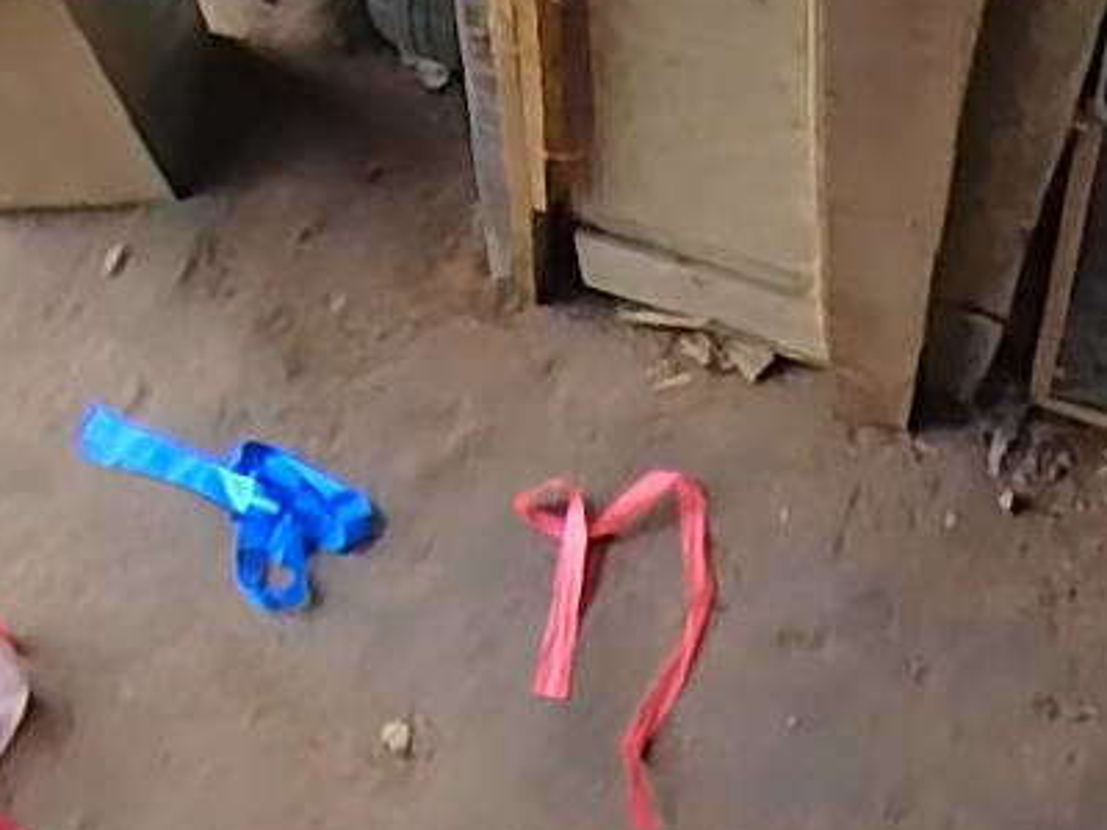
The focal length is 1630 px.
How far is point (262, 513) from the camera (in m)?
1.413
